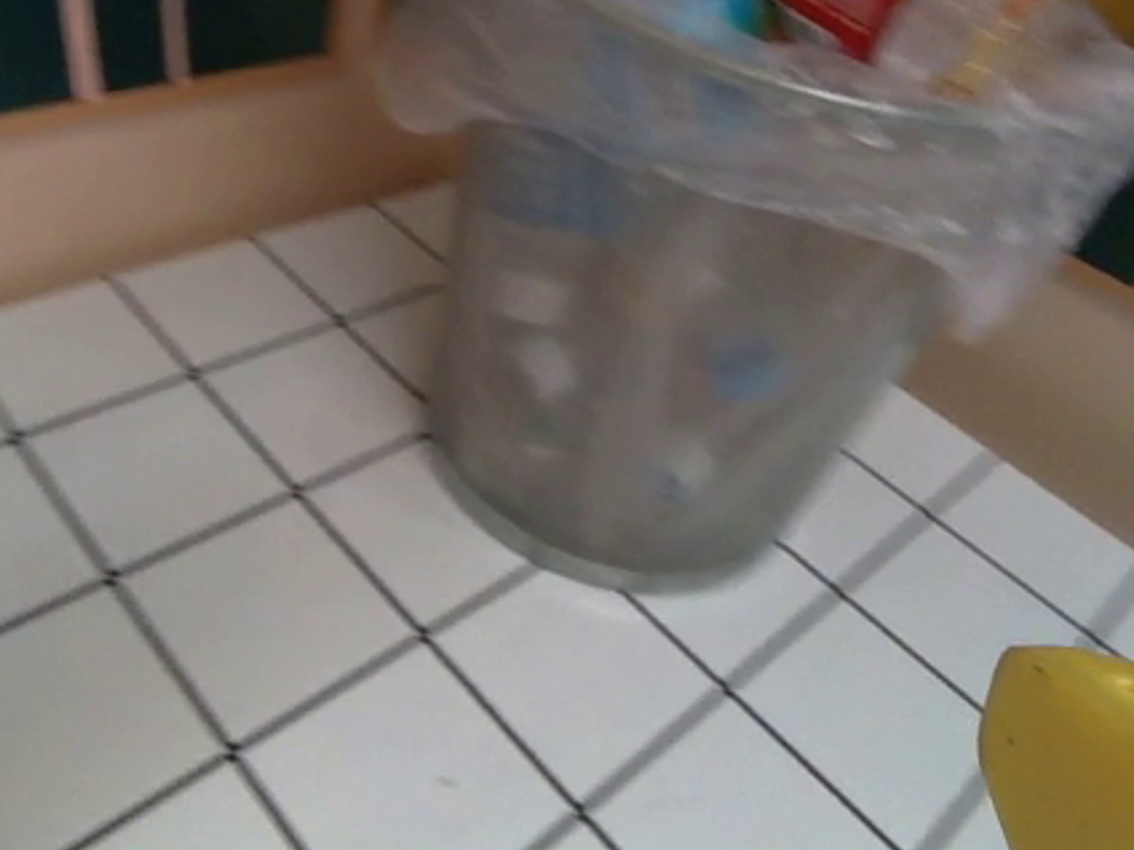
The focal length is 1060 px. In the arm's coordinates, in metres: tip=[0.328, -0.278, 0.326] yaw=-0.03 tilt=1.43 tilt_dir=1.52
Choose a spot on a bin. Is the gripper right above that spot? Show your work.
Bin: pixel (683, 306)
Going straight down, the gripper lands: below the image
Error right in the image ≈ 0.114 m
Error up in the image ≈ 0.279 m
Image right, in the arm's axes = (cos(yaw), sin(yaw)) = (cos(-0.03), sin(-0.03)) = (1.000, -0.030)
Image up, in the arm's axes = (-sin(yaw), cos(yaw)) = (0.030, 1.000)
Move = error right · image right + error up · image up = 0.114 · (1.000, -0.030) + 0.279 · (0.030, 1.000) = (0.122, 0.276) m
Target = tip + move = (0.328, -0.278) + (0.122, 0.276) = (0.450, -0.002) m
Distance to move = √(0.122² + 0.276²) = 0.302 m
Lined up (within 0.02 m)? 0.302 ≥ 0.02, so no
